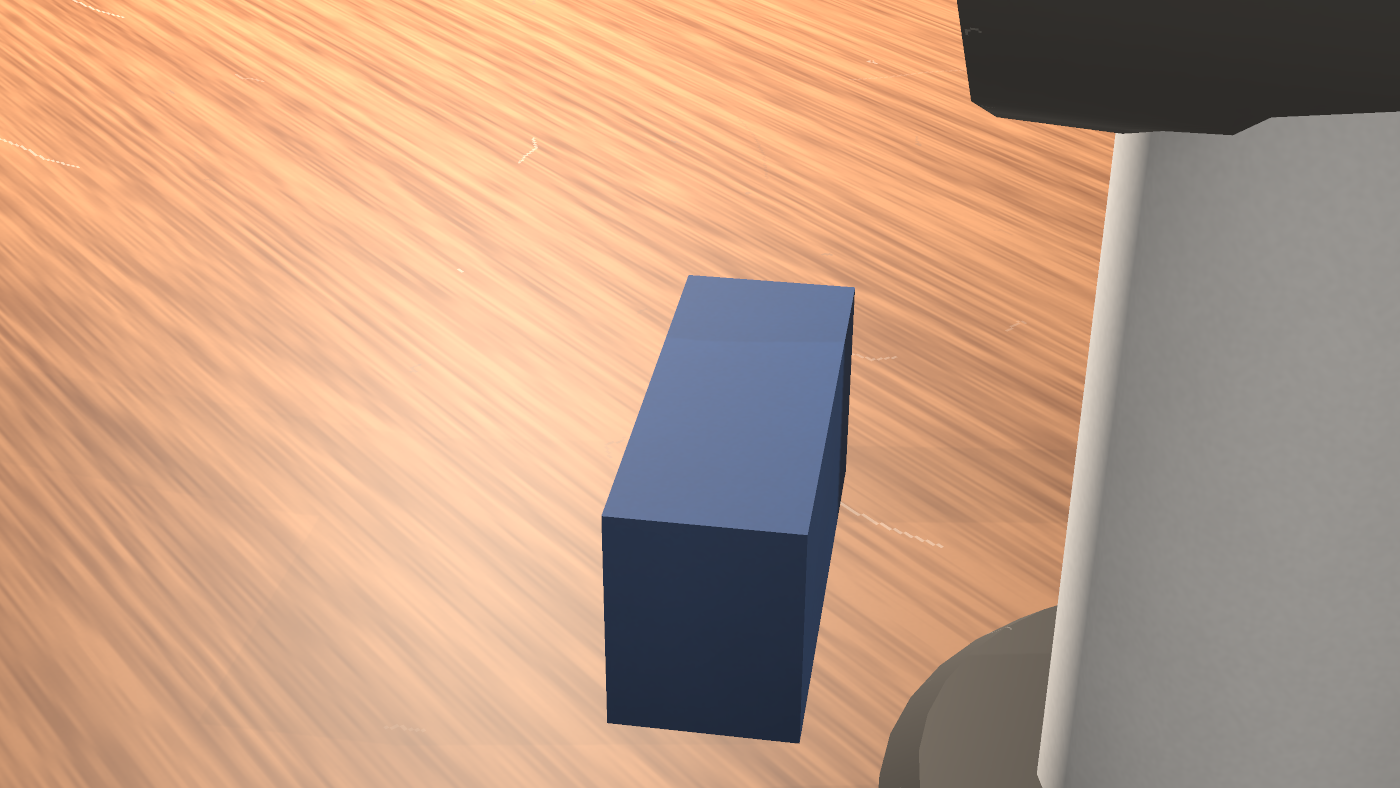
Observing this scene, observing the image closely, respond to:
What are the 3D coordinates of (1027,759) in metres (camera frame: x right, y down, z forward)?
(0.035, 0.039, 0.201)

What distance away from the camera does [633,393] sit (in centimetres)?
33.5

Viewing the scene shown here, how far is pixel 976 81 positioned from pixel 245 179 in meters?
0.294

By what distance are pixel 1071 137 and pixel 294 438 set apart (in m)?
0.204

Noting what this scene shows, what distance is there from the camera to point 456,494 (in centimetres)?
30.7

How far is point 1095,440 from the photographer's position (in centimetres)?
17.2

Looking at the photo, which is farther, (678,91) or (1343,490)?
(678,91)

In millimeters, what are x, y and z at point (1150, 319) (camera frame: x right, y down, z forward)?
(38, -6, 158)

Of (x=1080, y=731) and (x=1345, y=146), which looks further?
(x=1080, y=731)

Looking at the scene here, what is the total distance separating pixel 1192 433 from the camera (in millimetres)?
157

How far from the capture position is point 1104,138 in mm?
436

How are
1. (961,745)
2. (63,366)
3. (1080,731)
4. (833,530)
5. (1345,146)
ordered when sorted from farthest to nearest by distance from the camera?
(63,366) > (833,530) > (961,745) > (1080,731) > (1345,146)

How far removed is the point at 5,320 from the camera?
35.8cm

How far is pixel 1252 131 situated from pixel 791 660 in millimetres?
122

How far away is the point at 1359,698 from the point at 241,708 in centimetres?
15.7

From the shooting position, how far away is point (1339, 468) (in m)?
0.150

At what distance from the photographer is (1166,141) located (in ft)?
0.494

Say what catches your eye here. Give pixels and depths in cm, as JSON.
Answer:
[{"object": "block", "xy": [729, 511], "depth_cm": 24.2}]
